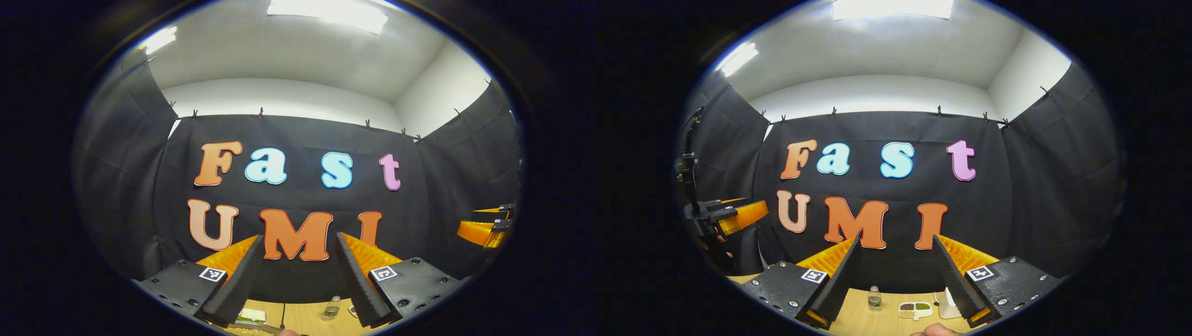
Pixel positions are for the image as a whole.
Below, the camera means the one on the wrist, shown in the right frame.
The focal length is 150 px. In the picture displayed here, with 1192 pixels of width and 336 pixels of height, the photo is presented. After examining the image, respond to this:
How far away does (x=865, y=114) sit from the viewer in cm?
82.4

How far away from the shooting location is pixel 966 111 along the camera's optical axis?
143.0cm

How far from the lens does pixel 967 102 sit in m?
1.447

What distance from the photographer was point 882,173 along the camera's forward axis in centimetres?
75.5

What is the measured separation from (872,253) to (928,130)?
30.88 inches

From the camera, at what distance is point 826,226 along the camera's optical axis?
0.724 meters

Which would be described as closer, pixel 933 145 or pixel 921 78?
pixel 933 145

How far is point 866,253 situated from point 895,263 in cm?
15.8

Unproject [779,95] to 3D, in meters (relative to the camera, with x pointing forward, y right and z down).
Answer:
(1.415, -1.626, -1.432)

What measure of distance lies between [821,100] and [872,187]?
142.8cm

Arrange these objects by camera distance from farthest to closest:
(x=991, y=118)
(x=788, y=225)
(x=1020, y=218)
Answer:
1. (x=991, y=118)
2. (x=788, y=225)
3. (x=1020, y=218)

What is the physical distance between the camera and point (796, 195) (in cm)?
76.0

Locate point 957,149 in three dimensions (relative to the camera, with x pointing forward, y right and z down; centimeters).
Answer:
(74.2, 35.2, -19.5)

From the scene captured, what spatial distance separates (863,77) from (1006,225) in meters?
2.248

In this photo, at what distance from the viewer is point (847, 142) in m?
0.805

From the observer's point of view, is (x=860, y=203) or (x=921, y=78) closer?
(x=860, y=203)

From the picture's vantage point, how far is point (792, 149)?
825 millimetres
